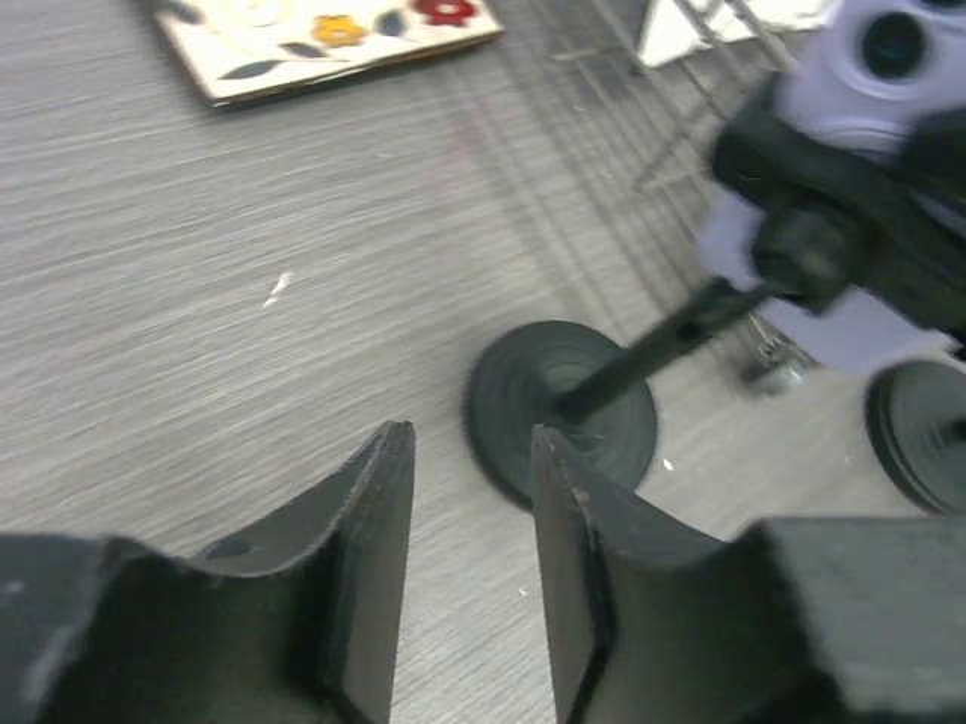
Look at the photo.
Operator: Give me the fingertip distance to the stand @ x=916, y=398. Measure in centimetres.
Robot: 39.0 centimetres
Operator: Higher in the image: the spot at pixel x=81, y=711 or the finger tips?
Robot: the finger tips
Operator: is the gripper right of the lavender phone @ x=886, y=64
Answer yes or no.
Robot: no
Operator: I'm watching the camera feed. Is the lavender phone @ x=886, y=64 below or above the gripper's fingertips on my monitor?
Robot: above
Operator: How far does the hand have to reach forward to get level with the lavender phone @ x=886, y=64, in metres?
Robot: 0.044 metres
